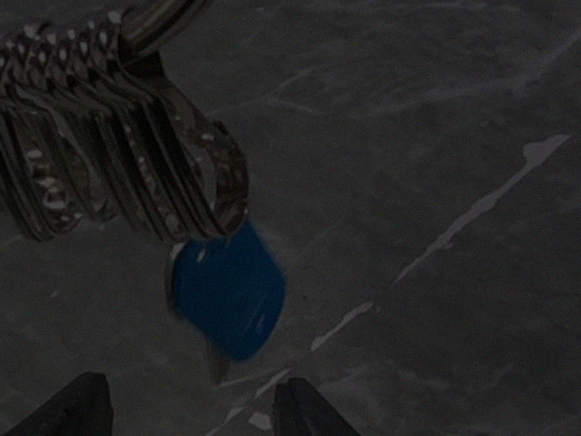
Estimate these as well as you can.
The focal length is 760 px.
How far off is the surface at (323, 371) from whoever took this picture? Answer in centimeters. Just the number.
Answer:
28.4
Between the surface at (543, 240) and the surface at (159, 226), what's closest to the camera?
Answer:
surface at (159, 226)
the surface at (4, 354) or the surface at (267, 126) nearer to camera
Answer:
surface at (4, 354)
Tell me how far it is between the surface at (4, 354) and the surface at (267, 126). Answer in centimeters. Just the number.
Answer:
15.3
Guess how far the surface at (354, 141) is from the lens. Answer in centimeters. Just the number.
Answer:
34.3
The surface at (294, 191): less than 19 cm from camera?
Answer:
No.
